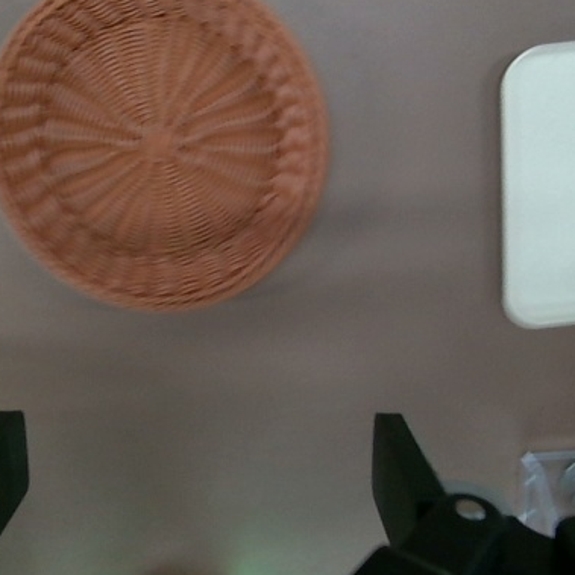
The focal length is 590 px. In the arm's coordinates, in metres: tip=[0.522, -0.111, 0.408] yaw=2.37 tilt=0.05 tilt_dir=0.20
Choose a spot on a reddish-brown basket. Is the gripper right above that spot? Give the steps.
Reddish-brown basket: pixel (157, 134)
Where the gripper would land: (245, 199)
Gap right in the picture: about -0.080 m
Gap up in the picture: about 0.061 m
Picture right, in the arm's axes = (cos(yaw), sin(yaw)) = (cos(2.37), sin(2.37)) = (-0.717, 0.697)
Picture up, in the arm's axes = (-sin(yaw), cos(yaw)) = (-0.697, -0.717)
Move = gap right * picture right + gap up * picture up = -0.080 * (-0.717, 0.697) + 0.061 * (-0.697, -0.717) = (0.015, -0.099) m
Target = tip + move = (0.522, -0.111) + (0.015, -0.099) = (0.537, -0.210) m
Length of the move = sqrt(0.015^2 + (-0.099)^2) = 0.100 m
Lined up (within 0.02 m)? 0.100 >= 0.02, so no
